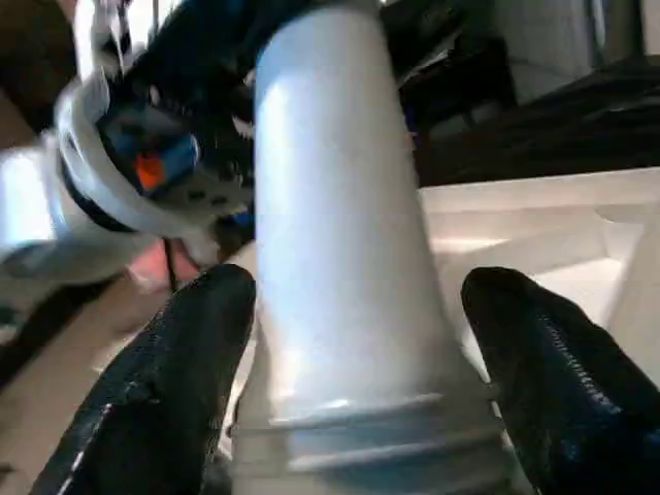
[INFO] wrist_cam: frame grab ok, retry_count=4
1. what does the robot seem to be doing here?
Handling a white cylindrical part
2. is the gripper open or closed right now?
Open, fingers spread apart
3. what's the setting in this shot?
It looks like a cluttered indoor workspace with a robot arm in the background.
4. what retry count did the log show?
4 retries
5. How far apart are the spot at pixel (296, 446) and the spot at pixel (560, 353) in real space, point to point? A rough figure will do.
approximately 5cm
6. Estimate how far the spot at pixel (569, 340) lies from the spot at (345, 236) in the physical scene. A rough figure will do.
approximately 4cm
